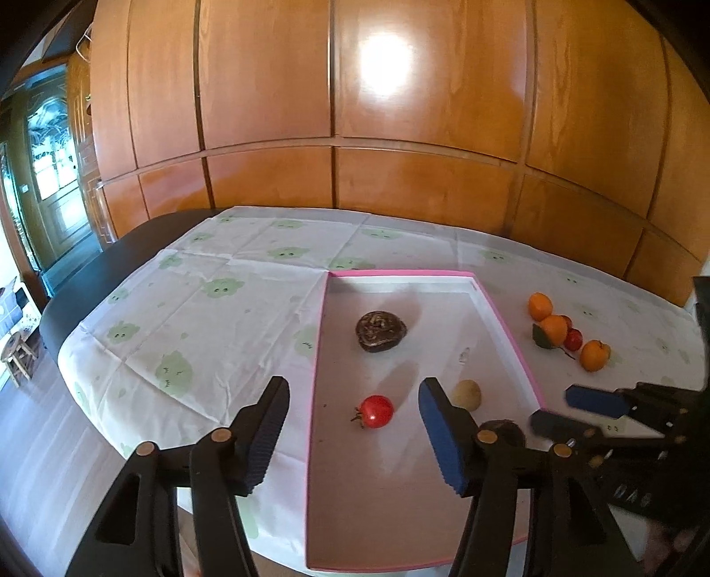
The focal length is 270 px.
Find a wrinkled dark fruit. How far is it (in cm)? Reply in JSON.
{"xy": [380, 331], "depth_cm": 25.5}
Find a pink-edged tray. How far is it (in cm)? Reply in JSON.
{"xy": [380, 505], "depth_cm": 15.6}
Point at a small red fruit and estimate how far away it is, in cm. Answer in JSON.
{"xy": [376, 411], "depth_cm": 19.4}
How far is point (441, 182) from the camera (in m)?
0.49
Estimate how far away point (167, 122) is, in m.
0.52
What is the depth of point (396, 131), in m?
0.45
